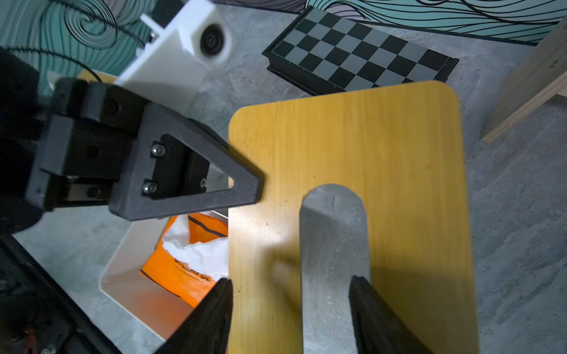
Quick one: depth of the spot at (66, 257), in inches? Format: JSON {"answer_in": 14.8}
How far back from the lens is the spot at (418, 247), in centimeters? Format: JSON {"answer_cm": 9.7}
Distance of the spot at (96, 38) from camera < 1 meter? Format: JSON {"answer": true}
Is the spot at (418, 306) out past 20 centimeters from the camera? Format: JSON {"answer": false}
